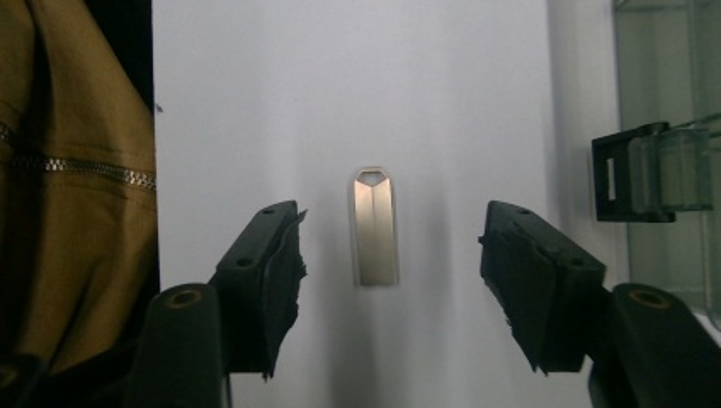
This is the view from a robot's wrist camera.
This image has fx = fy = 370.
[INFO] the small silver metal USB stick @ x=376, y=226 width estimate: 0.6 inches
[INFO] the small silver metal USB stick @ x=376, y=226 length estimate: 1.5 inches
